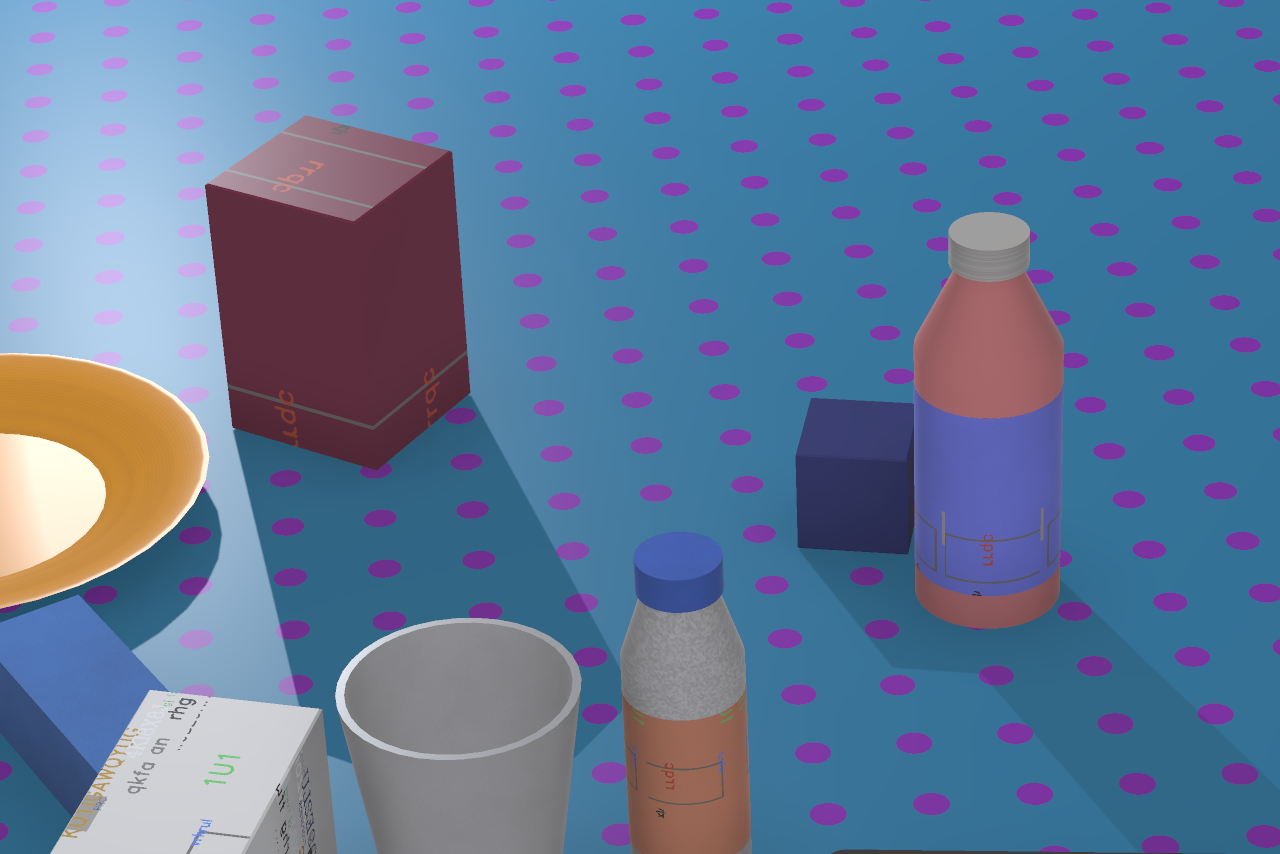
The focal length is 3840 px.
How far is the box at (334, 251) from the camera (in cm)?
160.1
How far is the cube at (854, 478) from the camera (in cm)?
156.2
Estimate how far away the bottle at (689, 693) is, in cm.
130.1
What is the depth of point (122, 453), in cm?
159.6
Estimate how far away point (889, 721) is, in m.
1.425
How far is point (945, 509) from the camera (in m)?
1.453
